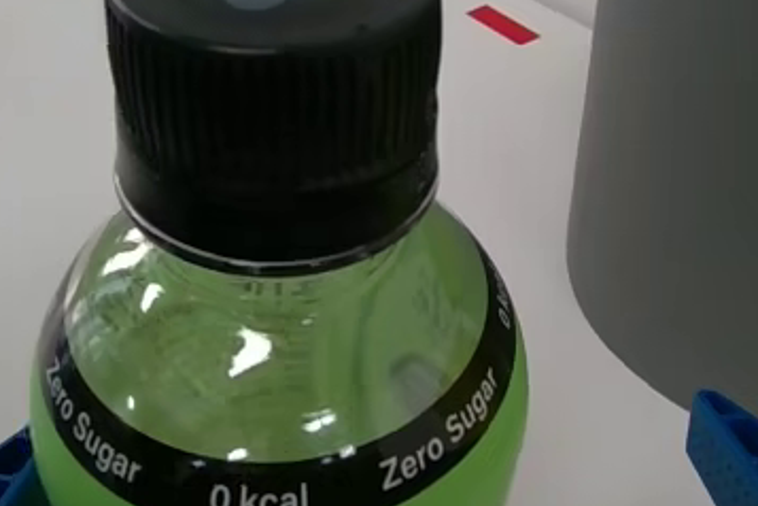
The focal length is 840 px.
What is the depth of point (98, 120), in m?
0.397
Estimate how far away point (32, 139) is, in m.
0.383
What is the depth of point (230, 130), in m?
0.067
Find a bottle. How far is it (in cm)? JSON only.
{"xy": [281, 434], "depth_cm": 8.1}
